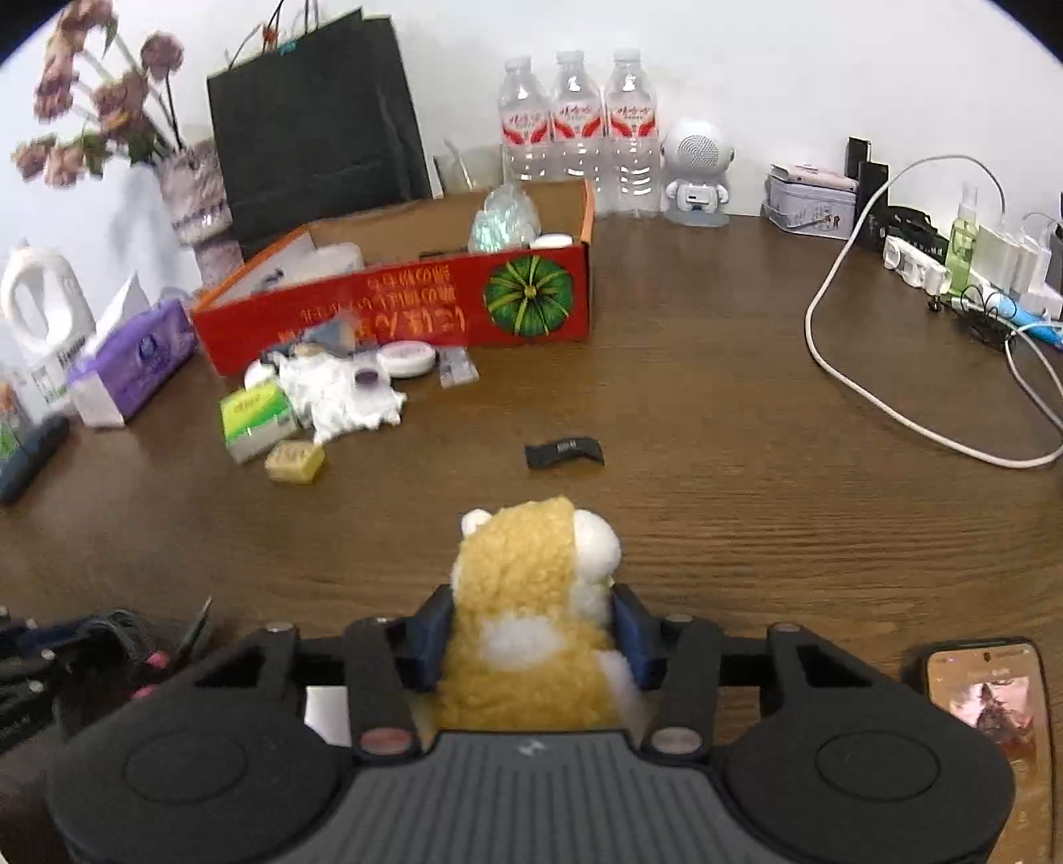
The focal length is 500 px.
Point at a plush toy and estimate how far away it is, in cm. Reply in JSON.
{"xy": [532, 599], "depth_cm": 12.0}
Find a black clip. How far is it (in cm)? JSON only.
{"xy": [565, 454], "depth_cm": 24.2}
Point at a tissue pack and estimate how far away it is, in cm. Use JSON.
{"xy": [256, 416], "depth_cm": 28.2}
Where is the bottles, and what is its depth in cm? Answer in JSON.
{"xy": [577, 127], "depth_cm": 46.2}
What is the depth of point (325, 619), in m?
0.195
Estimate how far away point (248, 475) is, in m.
0.273
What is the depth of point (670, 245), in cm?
46.2
